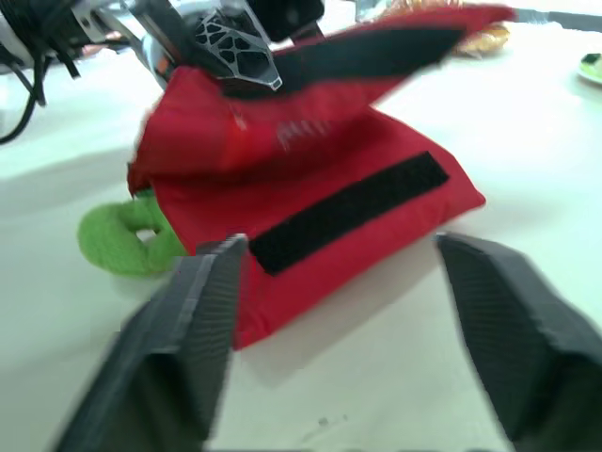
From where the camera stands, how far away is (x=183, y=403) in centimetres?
6.5

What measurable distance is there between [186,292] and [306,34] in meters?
0.23

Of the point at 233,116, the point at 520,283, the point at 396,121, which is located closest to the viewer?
the point at 520,283

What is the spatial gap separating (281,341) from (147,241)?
10.6 cm

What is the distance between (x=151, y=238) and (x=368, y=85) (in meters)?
0.15

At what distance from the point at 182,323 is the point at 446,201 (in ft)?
0.62

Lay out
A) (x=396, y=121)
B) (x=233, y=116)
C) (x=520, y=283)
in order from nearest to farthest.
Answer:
(x=520, y=283) → (x=233, y=116) → (x=396, y=121)

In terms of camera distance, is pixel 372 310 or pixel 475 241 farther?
pixel 372 310

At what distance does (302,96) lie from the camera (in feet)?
0.57

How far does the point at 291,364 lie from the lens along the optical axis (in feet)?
0.53

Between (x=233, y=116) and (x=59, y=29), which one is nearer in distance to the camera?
(x=233, y=116)

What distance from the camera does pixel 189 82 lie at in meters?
0.18

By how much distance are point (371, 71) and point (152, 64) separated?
142 mm

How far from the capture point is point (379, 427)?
140mm

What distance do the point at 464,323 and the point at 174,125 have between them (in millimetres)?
148

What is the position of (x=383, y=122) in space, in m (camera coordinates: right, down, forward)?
(0.052, -0.066, 0.237)

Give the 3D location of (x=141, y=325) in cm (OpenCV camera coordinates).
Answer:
(-2.8, 1.7, 6.4)

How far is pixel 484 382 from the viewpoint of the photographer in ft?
0.26

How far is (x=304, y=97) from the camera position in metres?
0.17

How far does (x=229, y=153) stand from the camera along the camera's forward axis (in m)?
0.18

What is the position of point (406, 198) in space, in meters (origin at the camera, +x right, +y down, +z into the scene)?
(0.060, -0.016, 0.210)

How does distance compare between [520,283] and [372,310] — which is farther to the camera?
[372,310]

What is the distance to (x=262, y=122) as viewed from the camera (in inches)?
7.00
